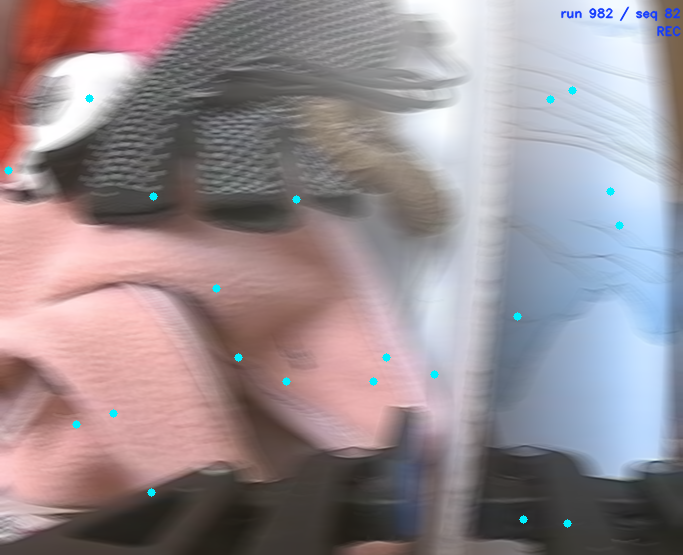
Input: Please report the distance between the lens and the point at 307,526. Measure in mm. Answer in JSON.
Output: {"value_mm": 76}
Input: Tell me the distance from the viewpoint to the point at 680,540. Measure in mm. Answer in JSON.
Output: {"value_mm": 64}
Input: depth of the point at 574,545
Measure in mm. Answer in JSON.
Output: {"value_mm": 65}
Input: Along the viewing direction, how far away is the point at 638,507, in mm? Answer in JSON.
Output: {"value_mm": 76}
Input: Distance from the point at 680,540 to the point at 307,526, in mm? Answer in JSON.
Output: {"value_mm": 49}
